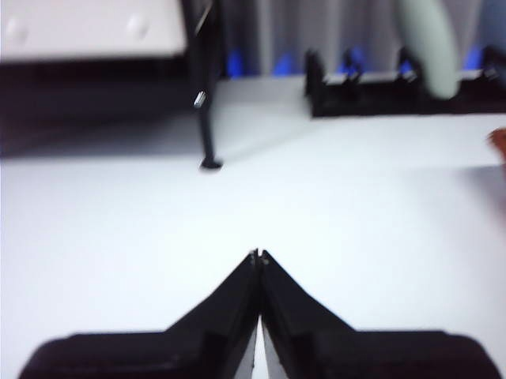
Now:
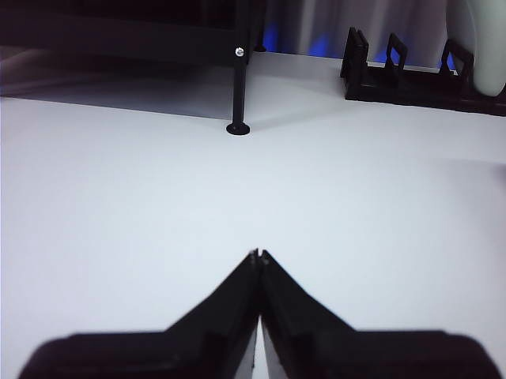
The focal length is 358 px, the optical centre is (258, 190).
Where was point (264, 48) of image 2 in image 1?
[229, 74]
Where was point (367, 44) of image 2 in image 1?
[323, 65]
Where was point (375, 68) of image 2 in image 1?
[334, 86]
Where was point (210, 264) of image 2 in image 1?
hidden
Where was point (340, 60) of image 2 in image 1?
[303, 78]
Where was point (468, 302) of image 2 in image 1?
[437, 313]
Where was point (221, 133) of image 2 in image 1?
[195, 171]
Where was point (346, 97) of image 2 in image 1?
[313, 115]
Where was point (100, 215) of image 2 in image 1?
[84, 276]
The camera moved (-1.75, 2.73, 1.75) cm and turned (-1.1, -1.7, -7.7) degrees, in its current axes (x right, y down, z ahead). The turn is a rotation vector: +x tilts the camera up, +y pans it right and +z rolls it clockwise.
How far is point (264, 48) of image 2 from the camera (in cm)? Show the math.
Same point in image 1: (229, 74)
Lens distortion: small
Without the rotation = (229, 74) rotated by (1.1, 1.7, 7.7) degrees = (256, 64)
Parallax in y = 64 - 48 = 16 px
Pixels from centre = 64 - 190 = -126 px
Depth = (focal length * move down - pixels from centre * move ahead) / parallax = (358 * 2.73 - (-126) * 1.75) / 16 = (977.34 - (-220.5)) / 16 = 1197.84 / 16 = 74.9 cm
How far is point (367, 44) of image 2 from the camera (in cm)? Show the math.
Same point in image 1: (323, 65)
Lens distortion: small
Without the rotation = (323, 65) rotated by (1.1, 1.7, 7.7) degrees = (351, 67)
Parallax in y = 67 - 44 = 23 px
Pixels from centre = 67 - 190 = -123 px
Depth = (focal length * move down - pixels from centre * move ahead) / parallax = (358 * 2.73 - (-123) * 1.75) / 23 = (977.34 - (-215.25)) / 23 = 1192.59 / 23 = 51.9 cm
